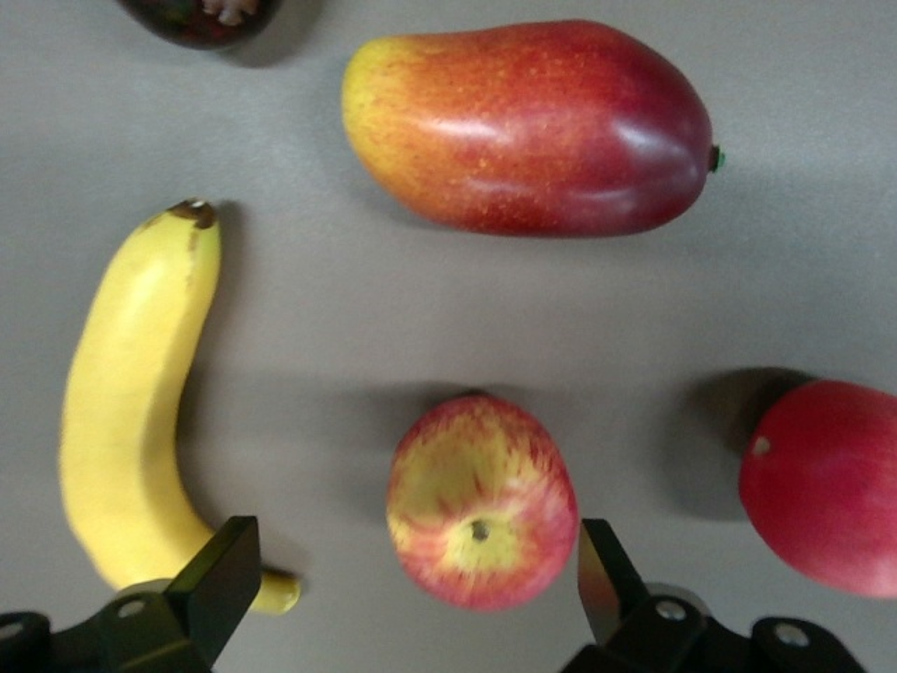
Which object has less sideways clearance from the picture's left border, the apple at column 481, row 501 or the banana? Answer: The banana
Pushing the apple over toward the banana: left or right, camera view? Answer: Left
